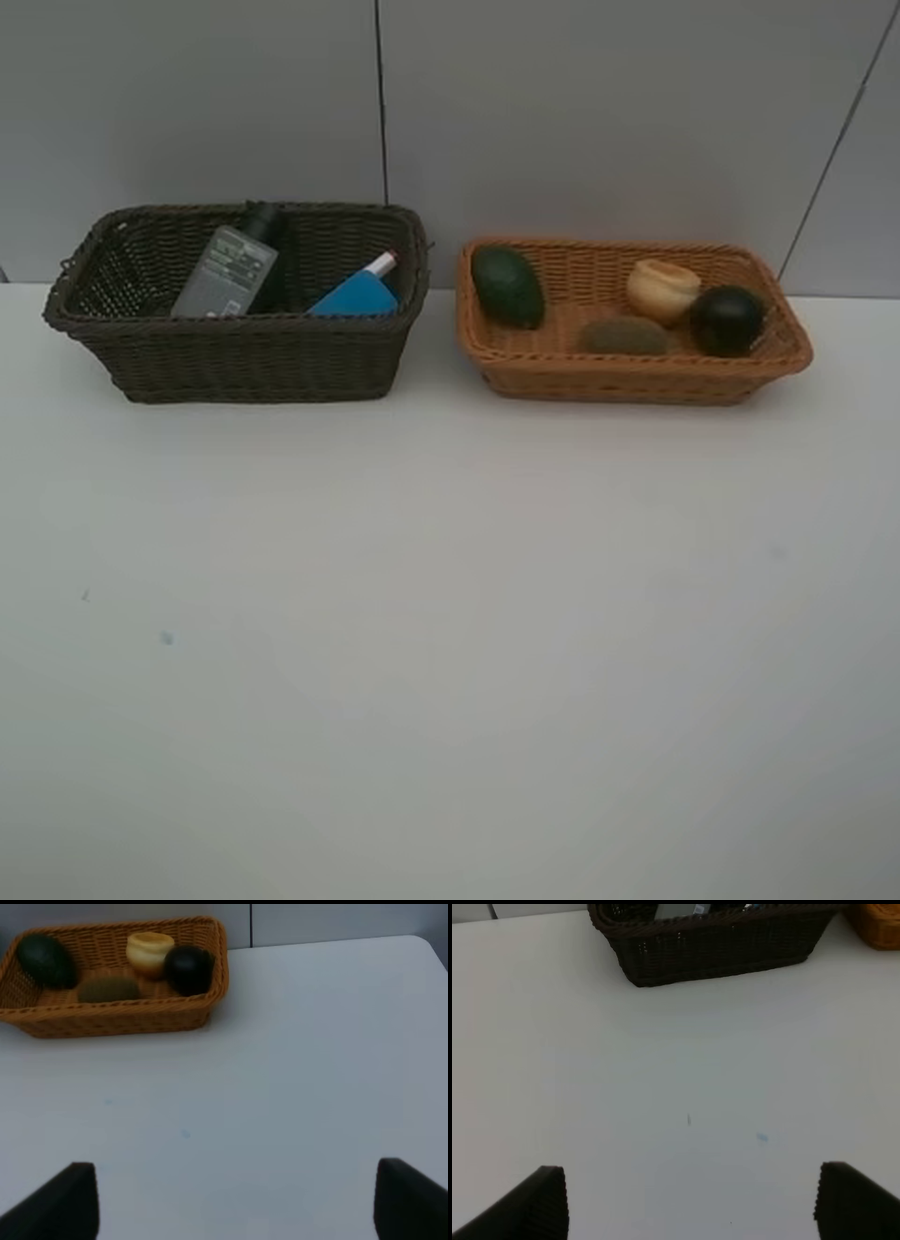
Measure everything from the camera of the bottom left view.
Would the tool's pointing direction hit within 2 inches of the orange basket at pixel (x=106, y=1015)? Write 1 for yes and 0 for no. 0
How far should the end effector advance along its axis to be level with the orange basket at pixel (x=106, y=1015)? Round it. 38 centimeters
